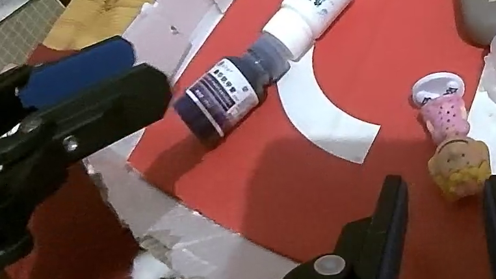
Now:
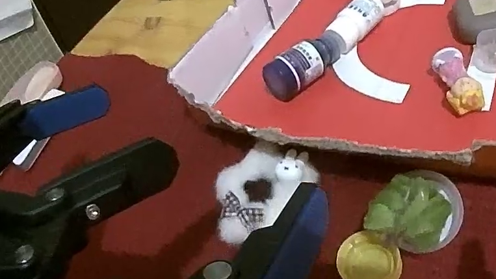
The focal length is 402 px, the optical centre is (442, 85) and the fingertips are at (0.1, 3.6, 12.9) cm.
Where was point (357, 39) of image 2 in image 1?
[313, 38]
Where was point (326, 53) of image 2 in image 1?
[261, 71]
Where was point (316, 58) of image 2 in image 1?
[243, 88]
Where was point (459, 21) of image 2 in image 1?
[465, 9]
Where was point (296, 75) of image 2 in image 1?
[211, 119]
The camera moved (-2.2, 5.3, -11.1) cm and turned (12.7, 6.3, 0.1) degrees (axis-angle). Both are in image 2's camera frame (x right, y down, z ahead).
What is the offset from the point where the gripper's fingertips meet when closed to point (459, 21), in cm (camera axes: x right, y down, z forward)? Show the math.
Match in image 1: (465, 9)
Lens distortion: small
Corrected for the turn = (465, 9) rotated by (-12.7, -6.3, -0.1) degrees = (421, 99)
Shift in y = 99 - 21 = 78 px
Pixels from centre = 99 - 85 = 14 px
Depth = (focal length * move down - pixels from centre * move ahead) / shift = (402 * 5.3 - 14 * (-11.1)) / 78 = (2130.6 - (-155.4)) / 78 = 2286 / 78 = 29.3 cm
Right of the camera = (x - centre x) * depth / focal length = (459 - 442) * 29.3 / 402 = 1.2 cm
Down from the camera = (y - centre y) * depth / focal length = (21 - 85) * 29.3 / 402 = -4.7 cm
From the fingertips = (right, down, depth) - fingertips = (1.2, -4.7, 29.3) - (0.1, 3.6, 12.9) = (1.1, -8.3, 16.4) cm
If I closed now, would that point be between the fingertips? no
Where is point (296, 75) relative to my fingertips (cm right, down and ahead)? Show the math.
Match in image 1: (211, 119)
Lens distortion: too large to triangulate
Depth ≈ 24.6 cm
Right of the camera ≈ -9.4 cm
Down from the camera ≈ -0.6 cm
From the fingertips = (right, down, depth) - fingertips = (-9.4, -0.6, 24.6) - (0.1, 3.6, 12.9) = (-9.5, -4.2, 11.7) cm
If I closed now, would that point be between the fingertips? no
